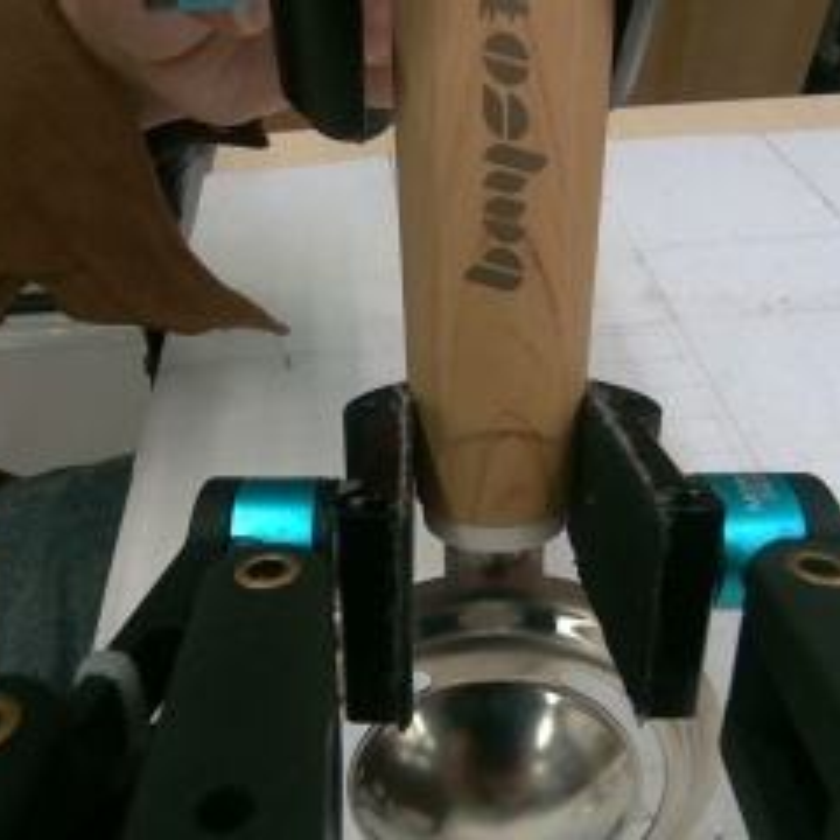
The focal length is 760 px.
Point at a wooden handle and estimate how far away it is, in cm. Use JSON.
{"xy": [502, 61], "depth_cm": 8.4}
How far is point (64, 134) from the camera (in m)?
0.221
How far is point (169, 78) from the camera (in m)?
0.200
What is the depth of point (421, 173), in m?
0.090
